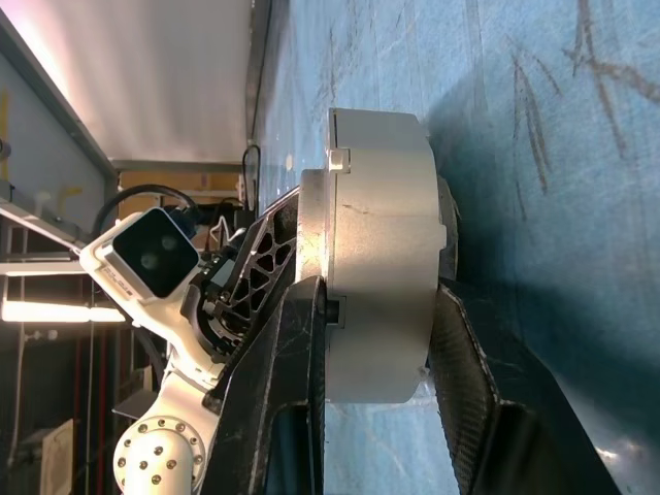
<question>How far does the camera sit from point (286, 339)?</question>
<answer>about 7.2 centimetres</answer>
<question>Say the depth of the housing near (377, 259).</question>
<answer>about 8.7 centimetres</answer>
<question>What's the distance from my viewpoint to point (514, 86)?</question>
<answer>about 10.0 centimetres</answer>
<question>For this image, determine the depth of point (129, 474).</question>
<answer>about 25.1 centimetres</answer>
